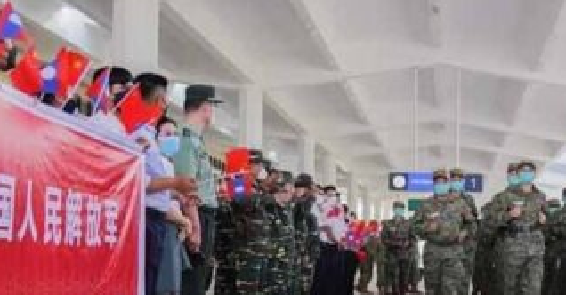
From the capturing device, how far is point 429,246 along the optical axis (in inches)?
386

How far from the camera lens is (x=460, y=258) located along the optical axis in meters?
9.51

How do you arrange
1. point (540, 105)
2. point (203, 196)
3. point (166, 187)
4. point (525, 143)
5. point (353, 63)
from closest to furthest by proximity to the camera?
point (166, 187), point (203, 196), point (353, 63), point (540, 105), point (525, 143)

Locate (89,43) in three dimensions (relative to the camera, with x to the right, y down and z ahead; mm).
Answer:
(-3274, -1760, 17127)

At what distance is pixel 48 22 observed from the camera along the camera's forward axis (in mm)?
15375

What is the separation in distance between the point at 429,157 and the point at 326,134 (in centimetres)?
1166

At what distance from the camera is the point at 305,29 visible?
17.6 metres

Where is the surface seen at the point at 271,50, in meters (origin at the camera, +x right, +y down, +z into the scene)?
(-0.22, -1.90, 19.65)

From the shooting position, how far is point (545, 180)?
47.5 metres

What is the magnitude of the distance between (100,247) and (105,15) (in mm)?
11619

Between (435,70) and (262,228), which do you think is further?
(435,70)

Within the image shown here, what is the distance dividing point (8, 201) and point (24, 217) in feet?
0.46

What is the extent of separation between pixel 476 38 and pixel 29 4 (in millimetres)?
9493

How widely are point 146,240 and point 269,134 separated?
24.4 m

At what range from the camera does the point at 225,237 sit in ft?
34.9

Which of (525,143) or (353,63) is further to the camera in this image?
(525,143)

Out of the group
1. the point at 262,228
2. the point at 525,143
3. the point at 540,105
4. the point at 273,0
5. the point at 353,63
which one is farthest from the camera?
the point at 525,143

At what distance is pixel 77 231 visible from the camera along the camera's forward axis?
4.38 meters

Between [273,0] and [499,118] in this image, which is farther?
[499,118]

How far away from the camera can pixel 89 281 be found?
453 cm

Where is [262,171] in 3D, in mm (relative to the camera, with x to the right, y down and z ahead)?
(-190, 227, 9326)

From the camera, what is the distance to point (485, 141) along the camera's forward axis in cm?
3498

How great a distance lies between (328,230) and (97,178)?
927 centimetres
